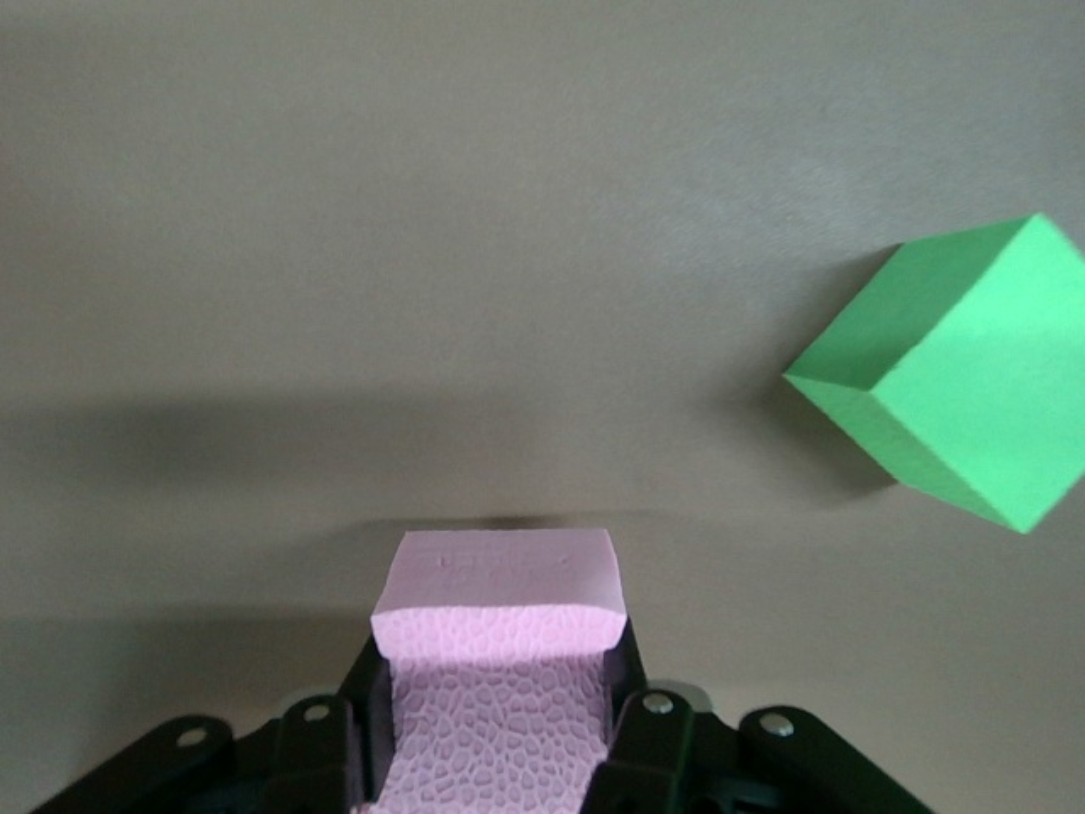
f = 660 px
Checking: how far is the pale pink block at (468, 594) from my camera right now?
approximately 5.4 inches
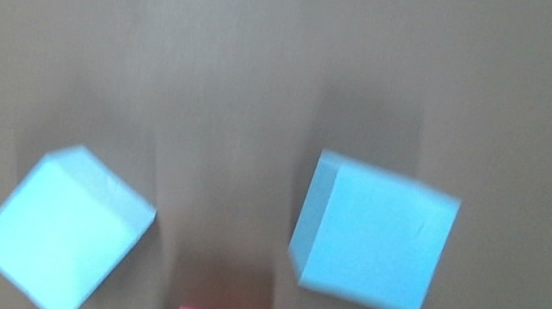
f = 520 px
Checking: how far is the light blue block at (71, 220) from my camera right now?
approximately 9.9 inches
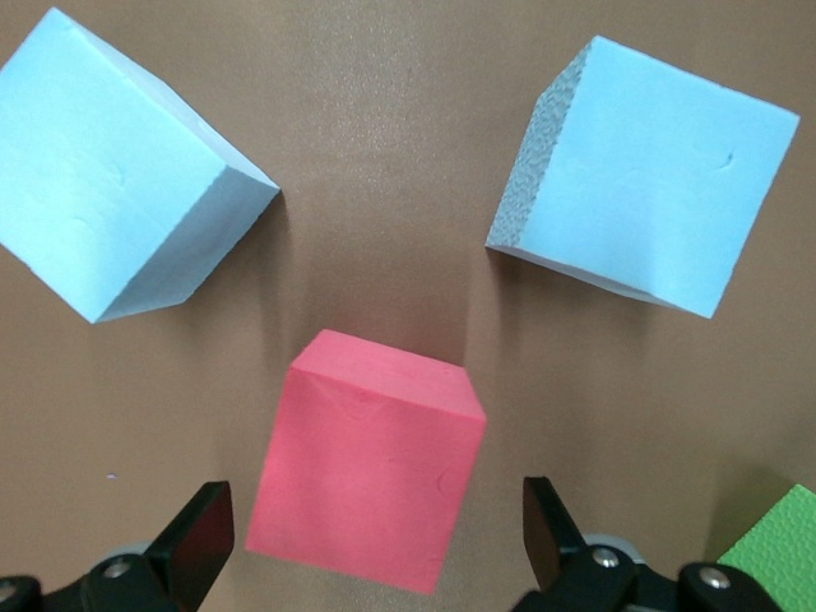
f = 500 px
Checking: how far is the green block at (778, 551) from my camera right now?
approximately 7.7 inches
